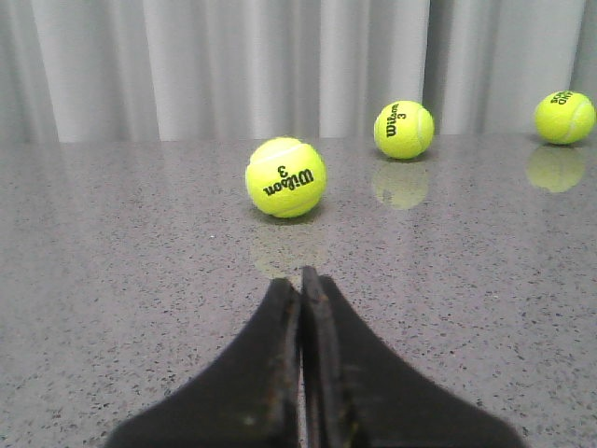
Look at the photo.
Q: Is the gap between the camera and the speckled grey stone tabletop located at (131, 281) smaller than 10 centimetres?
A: no
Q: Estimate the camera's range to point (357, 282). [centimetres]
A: The z-distance from the camera to point (357, 282) is 28.3 centimetres.
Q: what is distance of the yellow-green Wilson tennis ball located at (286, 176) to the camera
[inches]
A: The distance between the lens and the yellow-green Wilson tennis ball located at (286, 176) is 13.3 inches.
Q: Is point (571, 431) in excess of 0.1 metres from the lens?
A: yes
